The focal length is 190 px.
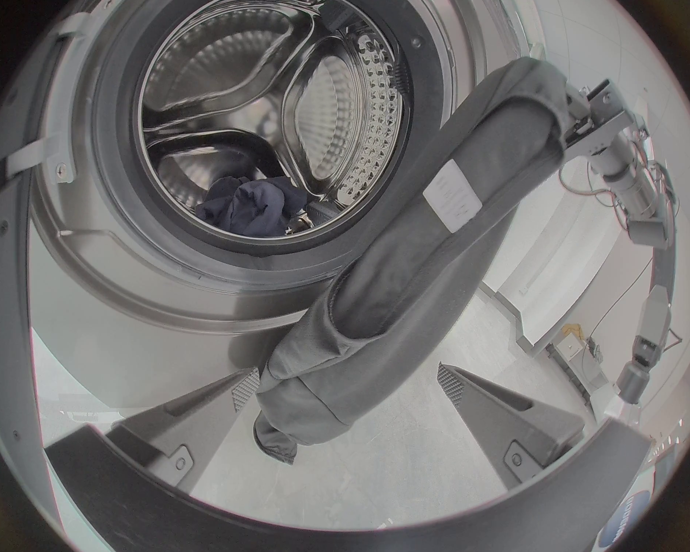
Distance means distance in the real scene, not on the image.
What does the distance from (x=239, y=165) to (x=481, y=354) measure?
50.55 inches

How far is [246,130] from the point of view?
27.3 cm

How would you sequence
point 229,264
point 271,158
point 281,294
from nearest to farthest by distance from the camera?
point 229,264, point 281,294, point 271,158

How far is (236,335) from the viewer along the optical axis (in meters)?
0.209

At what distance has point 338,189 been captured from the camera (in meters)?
0.464

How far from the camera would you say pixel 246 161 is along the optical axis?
1.064ft

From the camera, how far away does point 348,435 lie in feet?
1.142

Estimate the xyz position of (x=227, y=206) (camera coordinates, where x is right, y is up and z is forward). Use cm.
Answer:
(-20.1, 11.9, 28.1)

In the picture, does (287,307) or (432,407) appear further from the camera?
(432,407)

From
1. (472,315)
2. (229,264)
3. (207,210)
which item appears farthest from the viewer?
(472,315)

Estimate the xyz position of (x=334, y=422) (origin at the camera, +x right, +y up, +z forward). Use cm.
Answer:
(-1.4, -18.2, 20.0)

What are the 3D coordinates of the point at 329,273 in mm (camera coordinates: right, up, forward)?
(-20, 3, 234)

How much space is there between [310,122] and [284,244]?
0.988 feet

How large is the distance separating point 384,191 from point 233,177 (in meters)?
0.310

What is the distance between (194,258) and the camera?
0.131 meters

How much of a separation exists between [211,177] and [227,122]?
0.115 metres

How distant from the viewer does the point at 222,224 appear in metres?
0.265

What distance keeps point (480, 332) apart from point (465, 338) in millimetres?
255

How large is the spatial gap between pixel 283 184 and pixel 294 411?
34.1cm

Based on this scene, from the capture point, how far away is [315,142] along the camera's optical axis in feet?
1.231

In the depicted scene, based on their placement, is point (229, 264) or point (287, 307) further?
point (287, 307)

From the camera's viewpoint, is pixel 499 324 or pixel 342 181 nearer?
pixel 342 181

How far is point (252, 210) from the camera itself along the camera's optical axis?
0.244m
